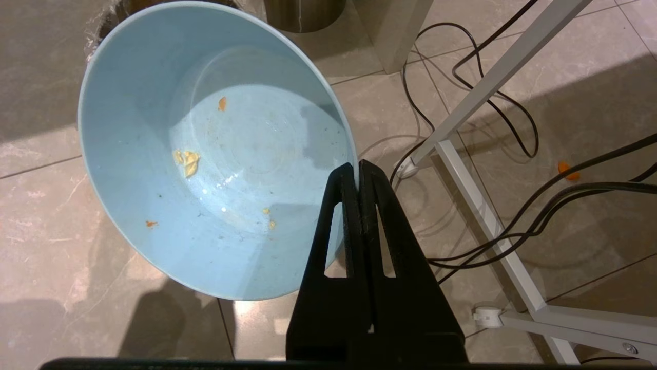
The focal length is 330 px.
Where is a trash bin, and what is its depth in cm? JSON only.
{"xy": [297, 16], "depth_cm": 76.7}
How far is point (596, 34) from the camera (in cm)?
90.1
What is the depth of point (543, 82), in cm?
83.5
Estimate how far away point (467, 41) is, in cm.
84.7
